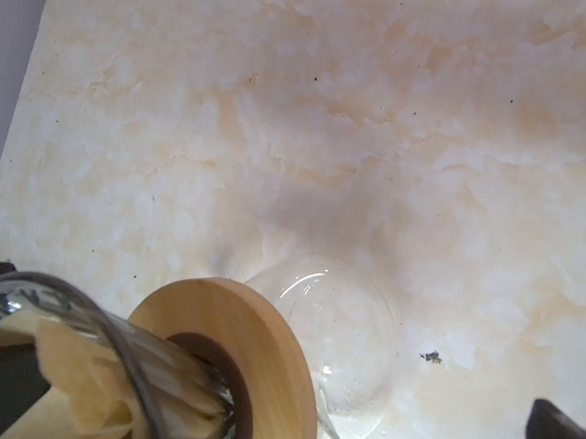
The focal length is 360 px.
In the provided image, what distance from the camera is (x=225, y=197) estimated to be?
31.1 centimetres

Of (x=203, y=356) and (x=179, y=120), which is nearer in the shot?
(x=203, y=356)

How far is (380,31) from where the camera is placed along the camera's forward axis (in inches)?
9.88

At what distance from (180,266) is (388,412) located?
8.01 inches

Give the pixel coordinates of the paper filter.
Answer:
[85, 385]

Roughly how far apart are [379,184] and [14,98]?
52.9 cm

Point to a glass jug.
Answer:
[340, 336]

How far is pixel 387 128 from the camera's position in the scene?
242 millimetres

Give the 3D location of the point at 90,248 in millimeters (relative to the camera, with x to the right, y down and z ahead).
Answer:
(-195, 27, 392)

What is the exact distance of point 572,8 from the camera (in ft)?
0.62

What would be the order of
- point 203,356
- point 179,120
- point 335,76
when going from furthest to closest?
1. point 179,120
2. point 335,76
3. point 203,356

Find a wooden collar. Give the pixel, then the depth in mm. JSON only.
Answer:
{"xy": [262, 346], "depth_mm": 135}

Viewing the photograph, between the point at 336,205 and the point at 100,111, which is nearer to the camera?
the point at 336,205

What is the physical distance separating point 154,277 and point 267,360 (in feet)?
0.78

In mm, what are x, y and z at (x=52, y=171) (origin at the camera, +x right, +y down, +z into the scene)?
(-255, -49, 436)

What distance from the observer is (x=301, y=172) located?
0.28m

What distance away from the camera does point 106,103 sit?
1.315ft

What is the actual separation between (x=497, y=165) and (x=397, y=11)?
12.6cm

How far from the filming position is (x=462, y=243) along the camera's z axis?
0.21 meters

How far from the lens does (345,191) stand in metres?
0.26
